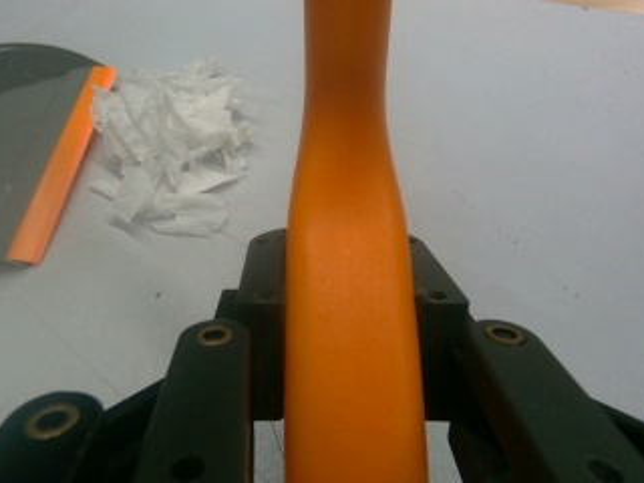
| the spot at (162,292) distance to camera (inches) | 9 |
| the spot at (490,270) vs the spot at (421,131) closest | spot at (490,270) |
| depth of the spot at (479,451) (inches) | 3 |
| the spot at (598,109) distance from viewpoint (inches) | 10 |
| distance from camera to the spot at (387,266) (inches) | 3 |
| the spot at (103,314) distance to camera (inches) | 8 |
